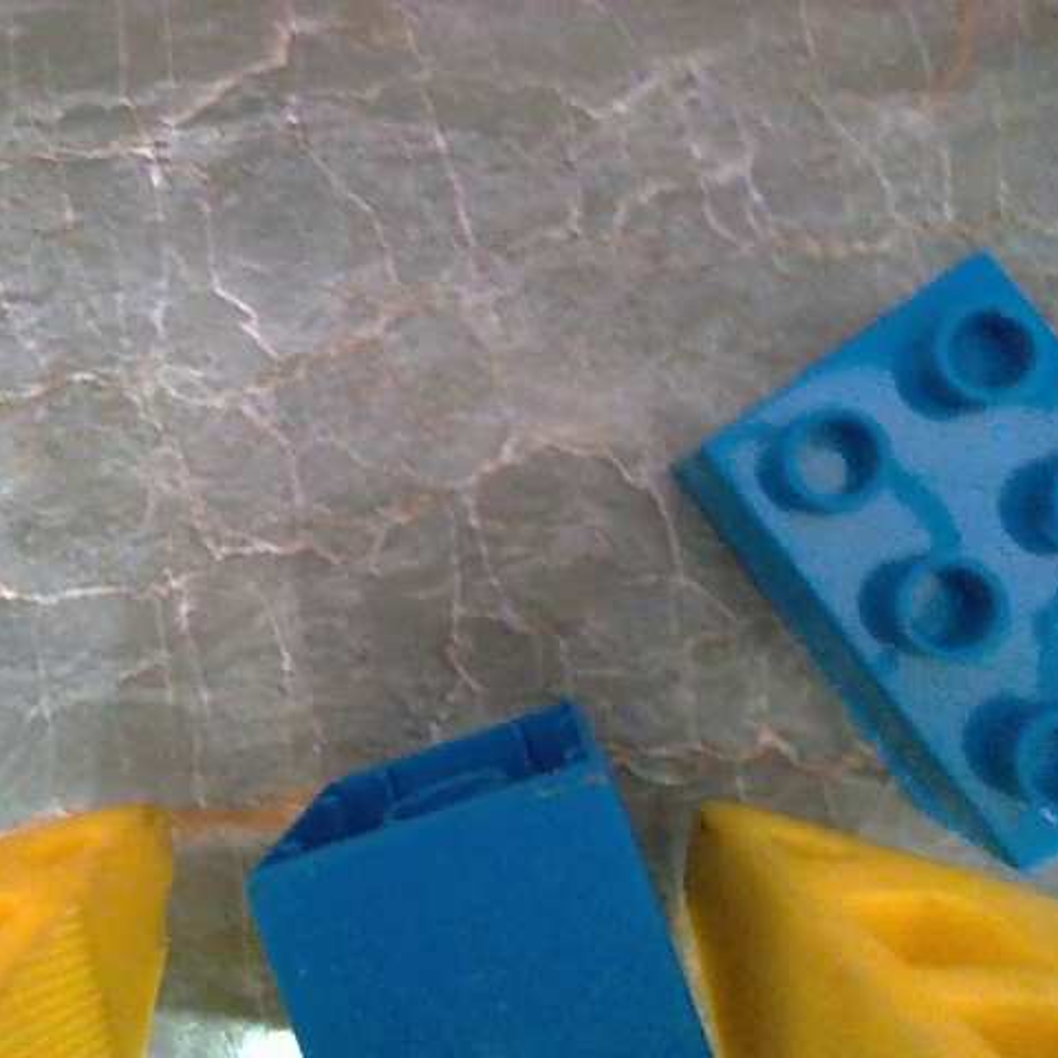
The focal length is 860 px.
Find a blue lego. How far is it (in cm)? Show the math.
Pixel: (455, 904)
Opposite edges: (285, 1000), (646, 876)
Size in pixels = √((646 - 285)² + (1000 - 876)²) = 382 px
True size ≈ 3.2 cm
Depth = focal length × true size / size in pixels = 860 × 3.2 / 382 = 7.2 cm
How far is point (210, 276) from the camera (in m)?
0.107
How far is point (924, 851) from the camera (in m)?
0.094
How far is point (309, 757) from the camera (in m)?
0.103
